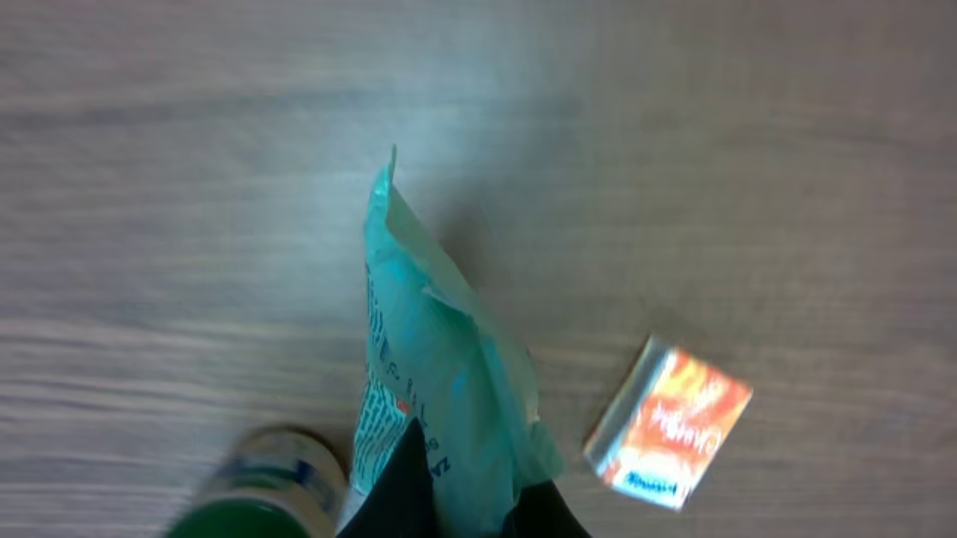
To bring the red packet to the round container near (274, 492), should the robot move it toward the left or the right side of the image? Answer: left
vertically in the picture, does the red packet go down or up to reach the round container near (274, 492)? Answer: down
